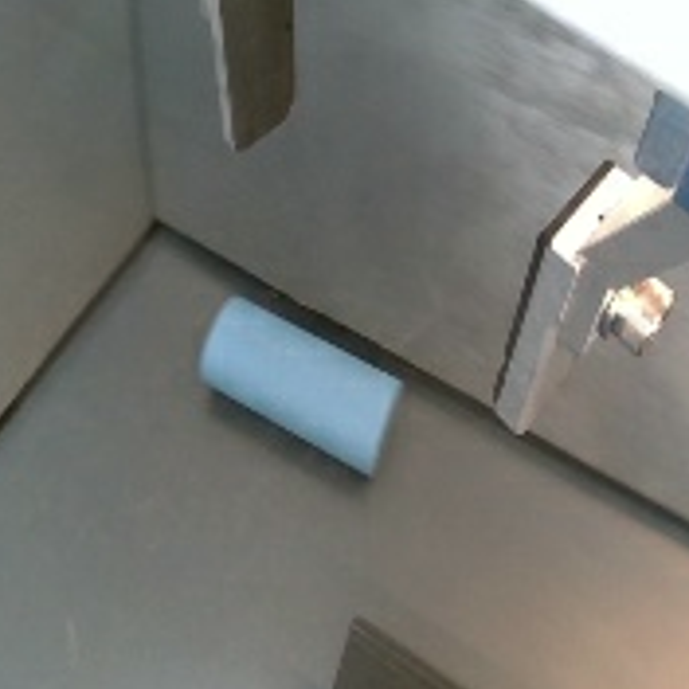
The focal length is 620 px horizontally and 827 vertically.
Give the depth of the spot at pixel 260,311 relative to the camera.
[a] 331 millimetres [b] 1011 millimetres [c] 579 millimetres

a

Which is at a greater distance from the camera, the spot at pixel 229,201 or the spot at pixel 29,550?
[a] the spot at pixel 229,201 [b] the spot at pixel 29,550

a

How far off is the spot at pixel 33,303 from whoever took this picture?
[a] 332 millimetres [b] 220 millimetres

a

